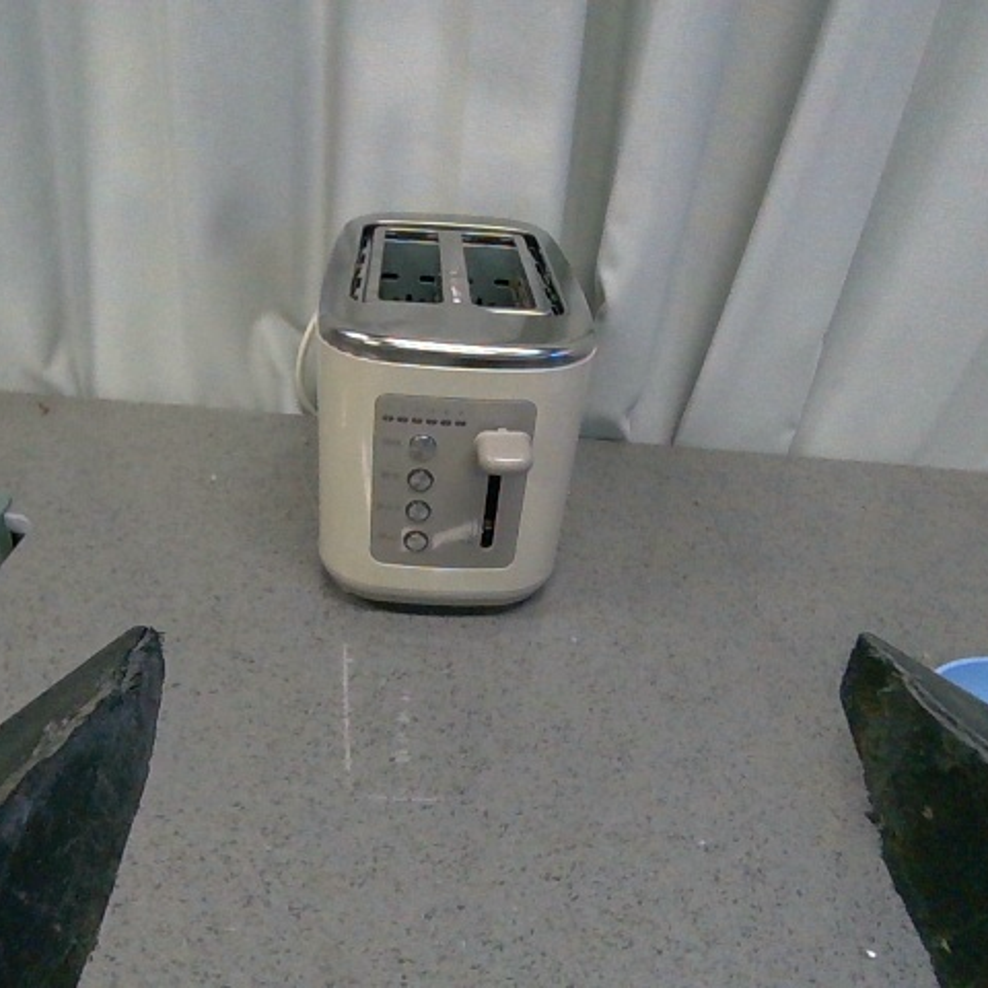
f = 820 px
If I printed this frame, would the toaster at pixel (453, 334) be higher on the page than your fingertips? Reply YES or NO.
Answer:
YES
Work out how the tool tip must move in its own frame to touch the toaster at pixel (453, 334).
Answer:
right 0.8 cm; down 6.6 cm; forward 32.5 cm
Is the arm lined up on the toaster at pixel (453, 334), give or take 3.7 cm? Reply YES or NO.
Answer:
NO
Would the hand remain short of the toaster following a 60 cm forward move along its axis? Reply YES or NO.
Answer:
NO
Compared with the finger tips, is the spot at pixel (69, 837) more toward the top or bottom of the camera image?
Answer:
bottom
